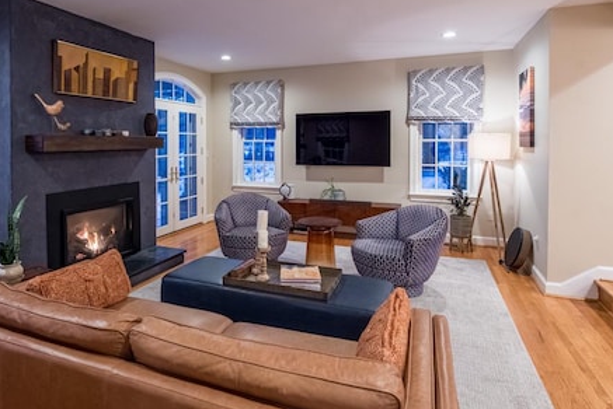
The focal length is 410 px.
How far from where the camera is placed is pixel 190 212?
675 cm

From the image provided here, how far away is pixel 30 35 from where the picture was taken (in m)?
3.17

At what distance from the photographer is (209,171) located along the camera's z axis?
709cm

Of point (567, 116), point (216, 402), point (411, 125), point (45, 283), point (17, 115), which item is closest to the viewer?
point (216, 402)

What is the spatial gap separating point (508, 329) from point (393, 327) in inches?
85.2

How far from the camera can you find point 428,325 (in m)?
1.77

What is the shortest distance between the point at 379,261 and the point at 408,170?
265cm

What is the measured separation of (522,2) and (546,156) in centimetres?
140

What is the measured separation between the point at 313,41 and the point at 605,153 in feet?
10.1

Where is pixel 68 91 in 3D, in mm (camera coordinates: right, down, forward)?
(-2256, -1066, 3575)

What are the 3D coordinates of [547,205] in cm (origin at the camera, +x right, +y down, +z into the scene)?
(219, -1, 401)

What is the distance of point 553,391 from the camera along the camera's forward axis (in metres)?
2.59

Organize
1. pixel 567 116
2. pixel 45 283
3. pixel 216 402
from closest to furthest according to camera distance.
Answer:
pixel 216 402 → pixel 45 283 → pixel 567 116

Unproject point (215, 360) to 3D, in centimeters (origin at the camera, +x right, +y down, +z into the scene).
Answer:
(-30, 49, 132)

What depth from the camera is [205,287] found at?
2.83 m

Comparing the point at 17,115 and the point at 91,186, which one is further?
the point at 91,186

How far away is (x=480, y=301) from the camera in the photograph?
12.5 ft

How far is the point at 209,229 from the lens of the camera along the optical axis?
6.65 meters

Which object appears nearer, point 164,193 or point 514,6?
point 514,6

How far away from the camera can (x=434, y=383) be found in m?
1.39

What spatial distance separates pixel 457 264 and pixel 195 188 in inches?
165

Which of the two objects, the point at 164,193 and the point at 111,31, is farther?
the point at 164,193

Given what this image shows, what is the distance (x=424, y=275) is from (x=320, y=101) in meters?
3.45
